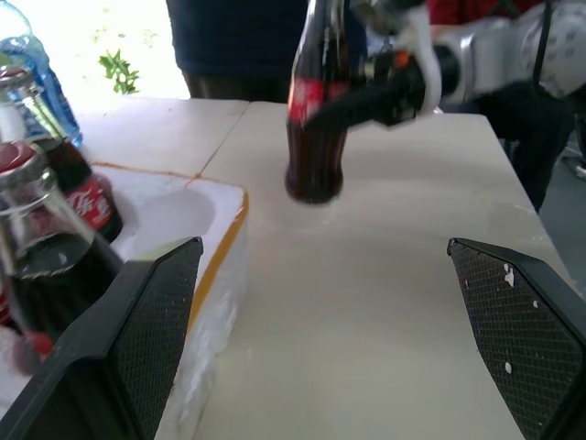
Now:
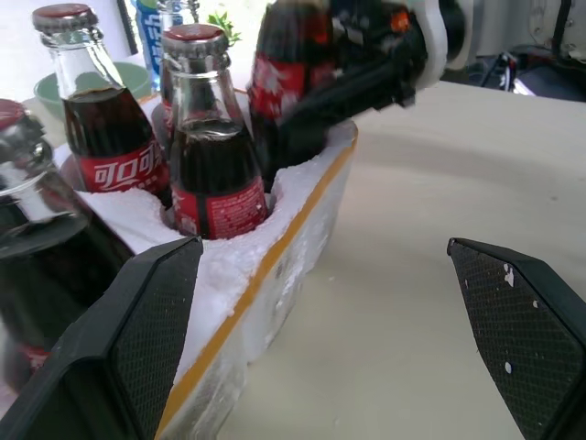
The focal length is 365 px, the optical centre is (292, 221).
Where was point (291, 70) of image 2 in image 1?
moved
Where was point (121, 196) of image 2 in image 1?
out of view
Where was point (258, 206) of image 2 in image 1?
hidden
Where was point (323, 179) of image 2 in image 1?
[211, 261]
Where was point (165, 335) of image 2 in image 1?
on the gripper
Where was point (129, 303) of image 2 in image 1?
on the gripper
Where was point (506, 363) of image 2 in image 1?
on the gripper
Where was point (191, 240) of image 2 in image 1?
on the gripper
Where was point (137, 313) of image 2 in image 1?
on the gripper
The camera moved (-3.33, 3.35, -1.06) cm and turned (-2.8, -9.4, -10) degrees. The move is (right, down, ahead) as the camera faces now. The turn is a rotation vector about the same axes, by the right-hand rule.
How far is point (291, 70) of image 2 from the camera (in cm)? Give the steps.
Same point in image 1: it moved, so can't triangulate
Estimated depth ≈ 20.6 cm
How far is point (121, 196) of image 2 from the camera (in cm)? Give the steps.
Same point in image 1: out of view, so can't triangulate
Estimated depth ≈ 20.8 cm
